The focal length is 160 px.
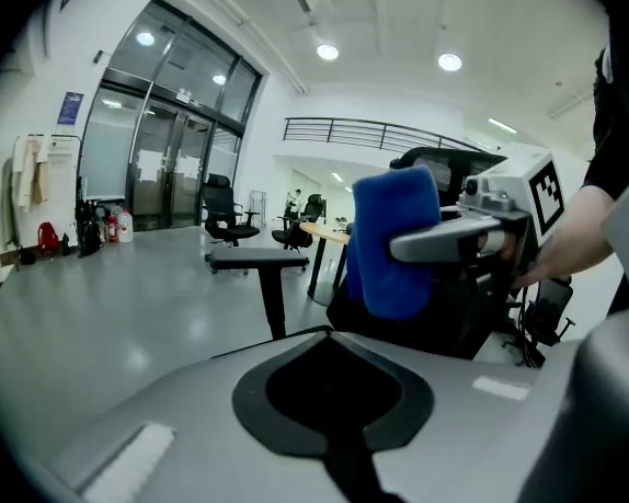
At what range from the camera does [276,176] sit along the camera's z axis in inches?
207.76

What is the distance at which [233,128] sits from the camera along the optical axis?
345.2cm

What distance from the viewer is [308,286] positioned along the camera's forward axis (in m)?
2.049

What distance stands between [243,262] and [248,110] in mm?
5323

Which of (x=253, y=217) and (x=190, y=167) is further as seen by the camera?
(x=253, y=217)

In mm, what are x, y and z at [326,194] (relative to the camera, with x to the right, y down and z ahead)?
(523, -2687, 7527)

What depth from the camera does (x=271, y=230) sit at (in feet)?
15.231

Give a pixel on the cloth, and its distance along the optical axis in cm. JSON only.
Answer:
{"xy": [395, 206], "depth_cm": 12.4}

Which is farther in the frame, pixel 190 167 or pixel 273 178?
pixel 273 178

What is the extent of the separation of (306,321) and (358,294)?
1.376 m

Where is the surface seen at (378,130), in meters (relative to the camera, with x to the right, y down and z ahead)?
(1.682, -3.278, 3.700)

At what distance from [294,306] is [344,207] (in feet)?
21.225

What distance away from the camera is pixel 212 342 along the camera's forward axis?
97.7cm

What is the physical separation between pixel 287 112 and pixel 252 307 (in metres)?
5.897

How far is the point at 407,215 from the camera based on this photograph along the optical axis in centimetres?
12.5

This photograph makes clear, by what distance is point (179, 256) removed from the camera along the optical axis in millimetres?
1961

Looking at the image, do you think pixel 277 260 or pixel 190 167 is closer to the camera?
pixel 277 260

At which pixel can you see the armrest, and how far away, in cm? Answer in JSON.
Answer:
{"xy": [259, 260], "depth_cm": 38.0}

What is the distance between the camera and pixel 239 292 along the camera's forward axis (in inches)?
63.11
